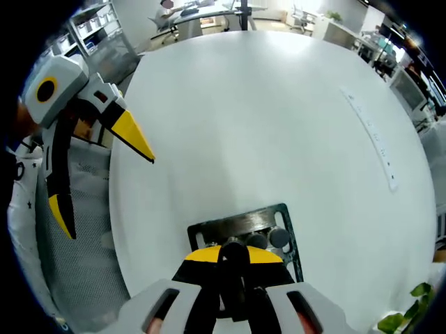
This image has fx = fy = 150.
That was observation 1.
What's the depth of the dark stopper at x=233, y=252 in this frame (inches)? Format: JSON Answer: {"estimate_in": 4}
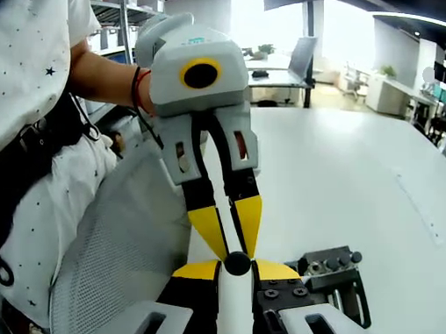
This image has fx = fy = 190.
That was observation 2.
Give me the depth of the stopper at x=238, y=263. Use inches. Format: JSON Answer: {"estimate_in": 5}
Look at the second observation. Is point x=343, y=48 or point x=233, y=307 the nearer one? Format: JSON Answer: {"estimate": "point x=233, y=307"}
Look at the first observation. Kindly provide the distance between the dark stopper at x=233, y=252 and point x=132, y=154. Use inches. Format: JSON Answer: {"estimate_in": 10}
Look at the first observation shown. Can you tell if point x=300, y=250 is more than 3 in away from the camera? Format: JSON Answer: {"estimate": true}
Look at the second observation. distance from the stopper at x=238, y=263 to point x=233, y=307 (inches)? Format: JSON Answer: {"estimate_in": 7}
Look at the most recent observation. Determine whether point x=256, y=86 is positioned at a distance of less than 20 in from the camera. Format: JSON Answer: {"estimate": false}
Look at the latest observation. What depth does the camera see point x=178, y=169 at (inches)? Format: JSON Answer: {"estimate_in": 5}
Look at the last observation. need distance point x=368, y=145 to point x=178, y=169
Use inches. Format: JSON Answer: {"estimate_in": 27}
